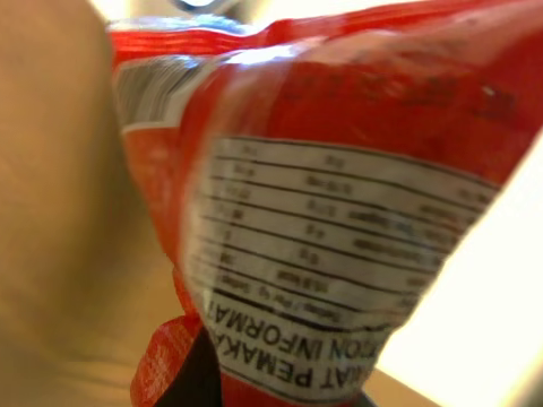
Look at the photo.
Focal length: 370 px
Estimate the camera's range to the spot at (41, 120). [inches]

10.2 inches or so.

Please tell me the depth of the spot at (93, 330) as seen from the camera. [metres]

Roughly 0.351 metres.

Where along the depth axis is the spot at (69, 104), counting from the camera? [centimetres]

Maybe 27.1 centimetres.

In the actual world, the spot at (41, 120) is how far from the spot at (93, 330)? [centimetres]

Around 20.8 centimetres.

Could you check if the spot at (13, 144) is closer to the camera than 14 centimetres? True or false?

False

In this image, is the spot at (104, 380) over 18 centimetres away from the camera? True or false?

True

